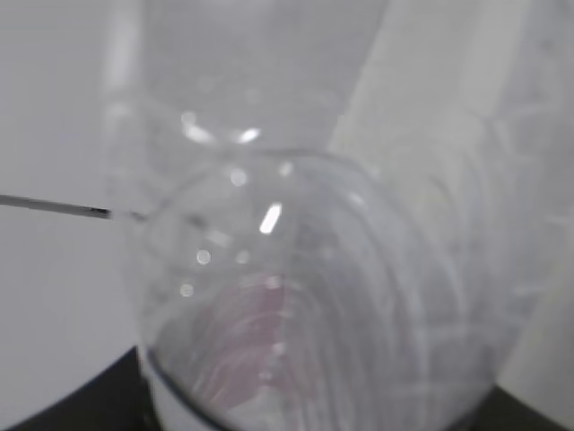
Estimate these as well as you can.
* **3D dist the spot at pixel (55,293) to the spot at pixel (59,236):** 5 cm
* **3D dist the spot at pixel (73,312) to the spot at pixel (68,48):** 21 cm
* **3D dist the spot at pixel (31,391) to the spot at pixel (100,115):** 23 cm
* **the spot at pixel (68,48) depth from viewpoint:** 33 cm
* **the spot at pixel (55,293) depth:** 36 cm
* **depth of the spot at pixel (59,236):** 35 cm
